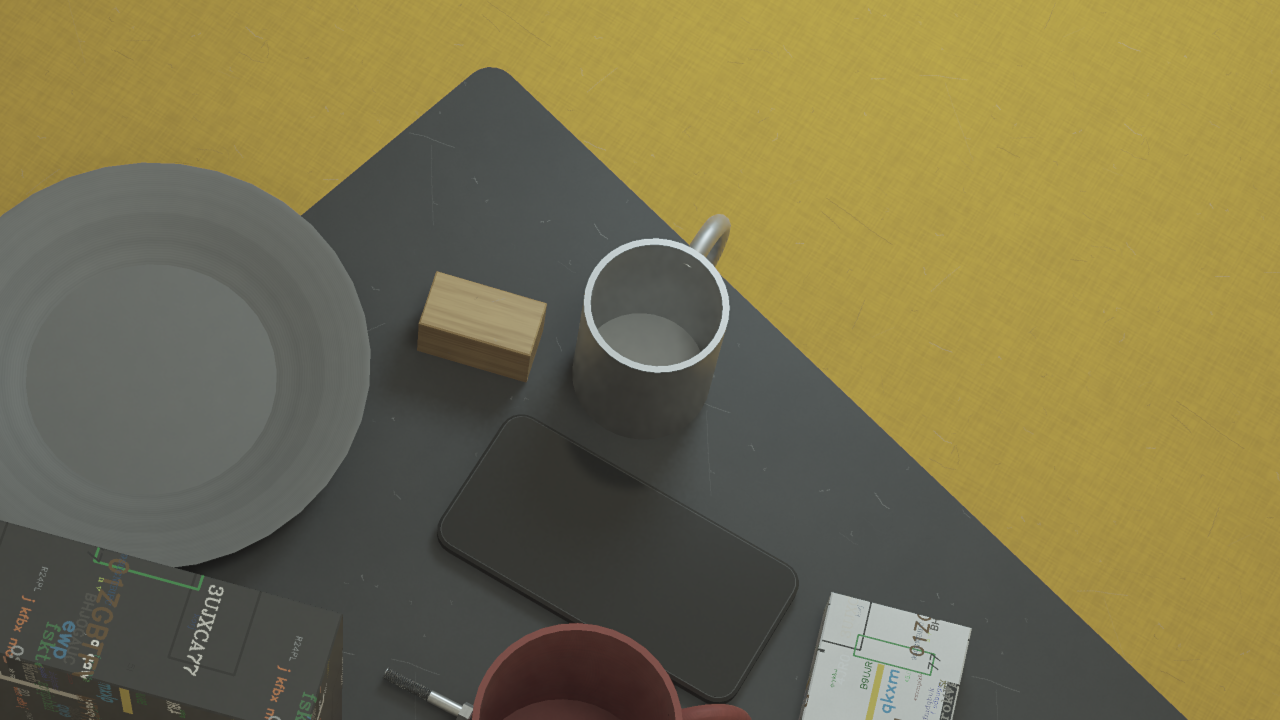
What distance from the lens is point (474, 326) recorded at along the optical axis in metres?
1.63

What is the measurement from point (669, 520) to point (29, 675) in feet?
1.12

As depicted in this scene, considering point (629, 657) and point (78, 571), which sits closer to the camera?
point (78, 571)

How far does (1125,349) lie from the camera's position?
1.69 meters

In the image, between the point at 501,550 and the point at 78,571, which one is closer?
the point at 78,571

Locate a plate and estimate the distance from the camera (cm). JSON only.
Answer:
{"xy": [171, 362], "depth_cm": 164.1}

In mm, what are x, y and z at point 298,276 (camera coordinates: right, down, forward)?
(-163, -40, 1651)

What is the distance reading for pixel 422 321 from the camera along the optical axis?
1627 mm

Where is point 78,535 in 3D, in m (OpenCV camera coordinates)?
(-0.257, 0.080, 1.589)

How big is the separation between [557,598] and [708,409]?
0.12 meters

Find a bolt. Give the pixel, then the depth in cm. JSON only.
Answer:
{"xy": [430, 695], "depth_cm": 158.5}

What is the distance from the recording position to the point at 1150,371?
1686 millimetres

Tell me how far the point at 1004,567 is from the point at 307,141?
39.7cm

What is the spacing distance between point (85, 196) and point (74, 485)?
14.3 centimetres

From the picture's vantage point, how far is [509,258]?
168.1 cm

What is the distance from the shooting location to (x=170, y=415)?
64.21 inches

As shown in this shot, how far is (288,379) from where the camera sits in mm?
1641

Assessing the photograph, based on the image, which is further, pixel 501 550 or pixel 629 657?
pixel 501 550

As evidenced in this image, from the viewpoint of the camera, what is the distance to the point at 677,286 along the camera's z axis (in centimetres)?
163.4
